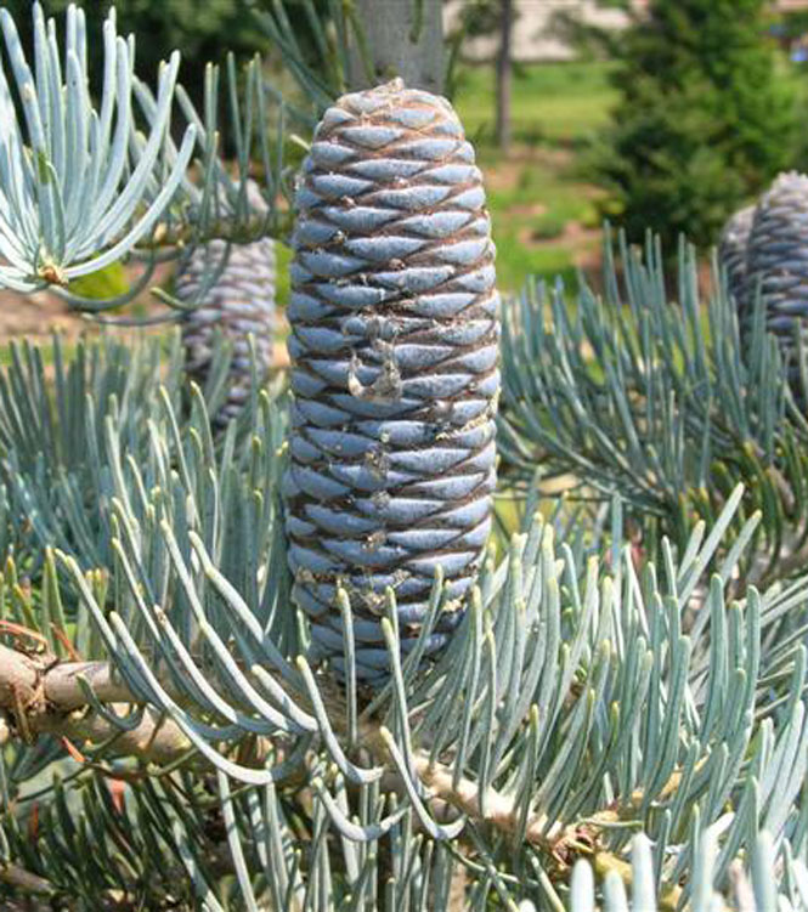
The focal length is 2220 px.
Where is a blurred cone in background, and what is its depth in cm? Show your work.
Pixel: (229, 310)
Edge pixels: (221, 424), (250, 181)
Size in the image = √((250 − 221)² + (424 − 181)²) = 245 px
True size ≈ 9.5 cm
Depth = focal length × true size ÷ size in the image = 2220 × 9.5 ÷ 245 = 86.1 cm
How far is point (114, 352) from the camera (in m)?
0.80
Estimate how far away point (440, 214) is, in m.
0.57
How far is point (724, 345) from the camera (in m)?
0.77
